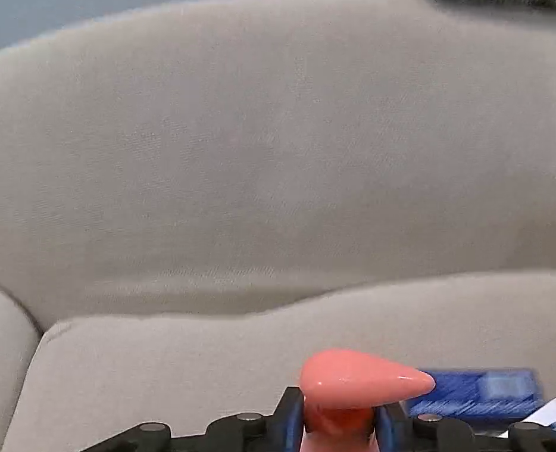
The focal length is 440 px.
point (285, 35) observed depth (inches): 15
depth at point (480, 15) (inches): 15
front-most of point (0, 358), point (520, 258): point (0, 358)
